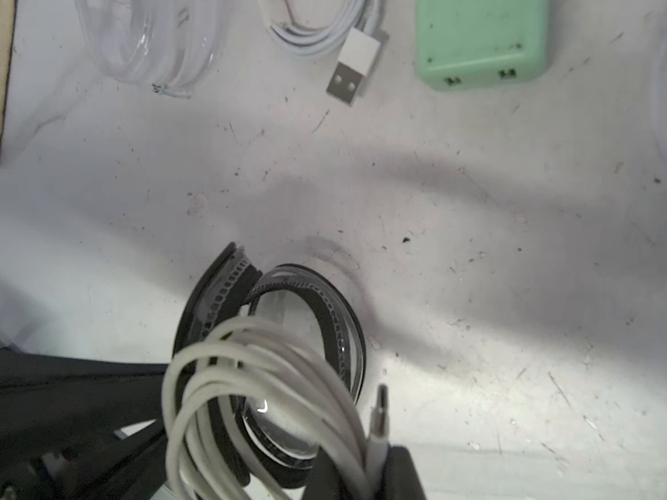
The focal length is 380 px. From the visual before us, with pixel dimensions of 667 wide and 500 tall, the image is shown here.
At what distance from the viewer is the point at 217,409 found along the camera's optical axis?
133mm

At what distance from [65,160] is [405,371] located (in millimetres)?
289

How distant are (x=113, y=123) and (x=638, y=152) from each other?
287 mm

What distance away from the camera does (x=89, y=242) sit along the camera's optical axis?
295mm

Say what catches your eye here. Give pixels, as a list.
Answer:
- coiled white cable [257,388]

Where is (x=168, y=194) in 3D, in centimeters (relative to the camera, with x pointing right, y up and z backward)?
(-9.9, 3.1, -24.1)

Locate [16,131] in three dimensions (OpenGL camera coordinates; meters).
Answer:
(-0.260, 0.091, -0.335)

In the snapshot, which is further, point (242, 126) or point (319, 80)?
point (242, 126)

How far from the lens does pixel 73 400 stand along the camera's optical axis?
4.53 inches

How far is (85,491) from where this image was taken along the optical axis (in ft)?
0.435

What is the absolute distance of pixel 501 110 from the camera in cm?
13.8

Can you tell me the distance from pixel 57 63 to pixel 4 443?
11.10 inches

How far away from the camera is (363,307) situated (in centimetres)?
17.8

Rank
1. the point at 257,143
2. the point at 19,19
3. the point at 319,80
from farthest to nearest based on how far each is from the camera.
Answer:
the point at 19,19
the point at 257,143
the point at 319,80

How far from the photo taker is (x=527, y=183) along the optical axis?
13.6 centimetres

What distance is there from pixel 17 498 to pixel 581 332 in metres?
0.177

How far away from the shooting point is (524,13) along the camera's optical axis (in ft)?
0.357

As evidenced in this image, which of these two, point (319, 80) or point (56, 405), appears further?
point (319, 80)
